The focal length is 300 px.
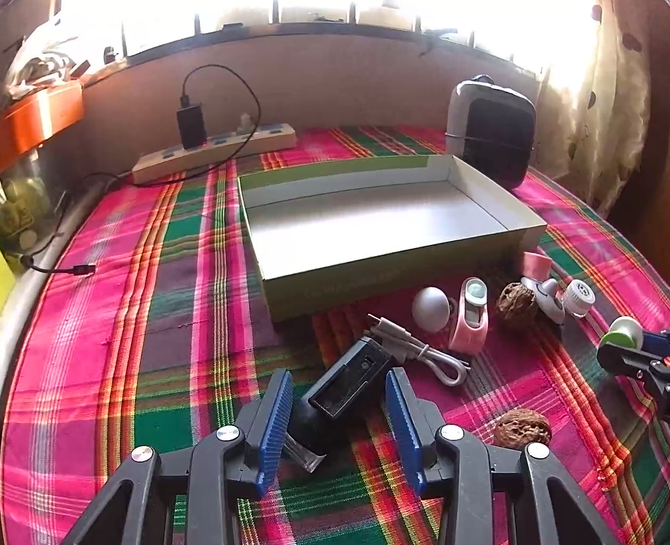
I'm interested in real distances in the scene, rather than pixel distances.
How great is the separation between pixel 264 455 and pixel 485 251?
197mm

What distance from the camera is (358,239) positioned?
0.234m

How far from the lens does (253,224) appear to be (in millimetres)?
248

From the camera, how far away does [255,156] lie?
39.5 centimetres

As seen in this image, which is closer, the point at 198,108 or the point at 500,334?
the point at 500,334

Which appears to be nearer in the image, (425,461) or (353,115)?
(425,461)

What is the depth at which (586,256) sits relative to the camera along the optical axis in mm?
241

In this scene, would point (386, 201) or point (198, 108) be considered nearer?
point (386, 201)

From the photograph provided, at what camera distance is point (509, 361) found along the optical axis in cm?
15.1

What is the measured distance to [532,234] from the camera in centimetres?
20.9

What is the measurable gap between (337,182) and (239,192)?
0.334ft

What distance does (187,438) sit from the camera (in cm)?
11.6

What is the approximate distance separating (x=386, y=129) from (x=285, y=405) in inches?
21.85

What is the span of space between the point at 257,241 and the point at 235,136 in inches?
10.96

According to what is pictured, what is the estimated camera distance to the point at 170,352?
0.154m

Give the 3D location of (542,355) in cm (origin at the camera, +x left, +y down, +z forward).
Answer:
(-13.5, 5.0, 15.3)

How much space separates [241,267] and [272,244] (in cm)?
3.2

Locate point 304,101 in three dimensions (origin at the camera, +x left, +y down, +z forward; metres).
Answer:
(0.056, -0.321, 0.484)

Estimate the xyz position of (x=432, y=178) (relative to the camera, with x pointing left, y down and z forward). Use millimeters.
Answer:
(-113, -112, 321)

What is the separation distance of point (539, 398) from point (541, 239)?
0.192 m

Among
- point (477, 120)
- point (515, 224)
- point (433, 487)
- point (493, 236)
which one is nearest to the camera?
point (433, 487)

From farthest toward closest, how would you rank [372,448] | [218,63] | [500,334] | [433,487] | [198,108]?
[218,63] → [198,108] → [500,334] → [372,448] → [433,487]

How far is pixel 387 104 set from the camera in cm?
52.6
